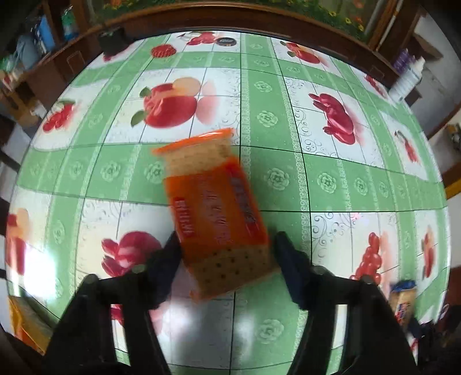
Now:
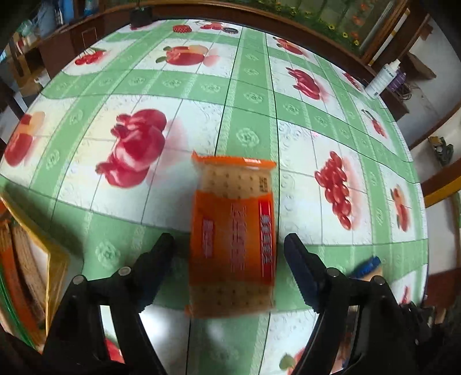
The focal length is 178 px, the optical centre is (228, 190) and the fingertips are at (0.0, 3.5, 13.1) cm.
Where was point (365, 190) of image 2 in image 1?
[398, 262]
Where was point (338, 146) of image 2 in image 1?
[378, 218]
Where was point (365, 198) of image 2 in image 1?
[396, 272]
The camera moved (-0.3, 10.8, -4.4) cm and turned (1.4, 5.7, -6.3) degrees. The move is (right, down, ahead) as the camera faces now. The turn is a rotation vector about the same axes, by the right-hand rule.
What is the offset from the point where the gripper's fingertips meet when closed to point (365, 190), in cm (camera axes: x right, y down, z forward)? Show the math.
Same point in image 1: (398, 262)
Lens distortion: too large to triangulate
Estimated depth: about 18.0 cm
Right of the camera: about 17.7 cm
Down from the camera: about 0.0 cm
From the fingertips = (right, down, depth) - fingertips = (17.7, 0.0, 18.0) - (0.0, 3.5, 13.1) = (17.7, -3.5, 4.9) cm
Between the fingers? no
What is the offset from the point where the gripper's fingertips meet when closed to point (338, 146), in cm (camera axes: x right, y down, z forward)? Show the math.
Same point in image 1: (378, 218)
Lens distortion: too large to triangulate
Estimated depth: about 19.5 cm
Right of the camera: about 14.4 cm
Down from the camera: about -5.8 cm
From the fingertips = (right, down, depth) - fingertips = (14.4, -5.8, 19.5) - (0.0, 3.5, 13.1) = (14.4, -9.3, 6.4) cm
Between the fingers? no
